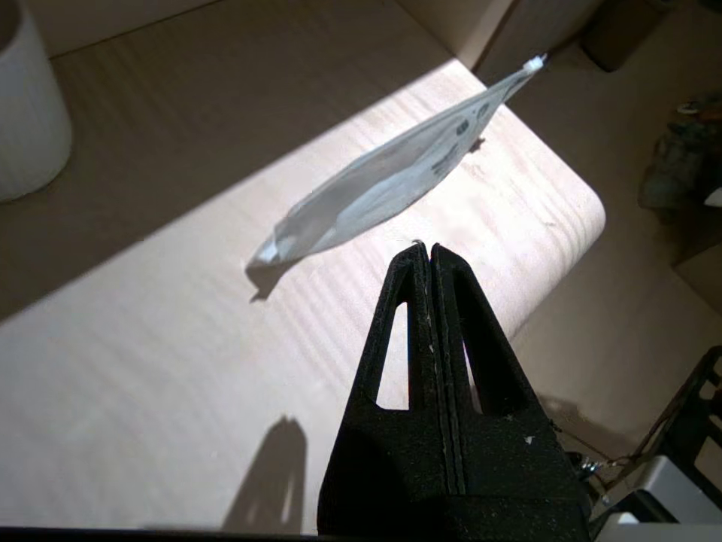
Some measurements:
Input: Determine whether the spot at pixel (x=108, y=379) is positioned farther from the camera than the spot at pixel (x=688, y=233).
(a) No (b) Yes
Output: a
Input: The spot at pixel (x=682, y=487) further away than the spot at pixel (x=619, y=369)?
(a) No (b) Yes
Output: a
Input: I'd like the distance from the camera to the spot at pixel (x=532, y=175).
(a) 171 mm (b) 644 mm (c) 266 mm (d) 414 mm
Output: d
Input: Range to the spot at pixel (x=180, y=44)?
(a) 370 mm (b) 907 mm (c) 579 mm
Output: a
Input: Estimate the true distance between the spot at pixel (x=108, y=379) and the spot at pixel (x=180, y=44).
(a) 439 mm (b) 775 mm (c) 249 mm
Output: c
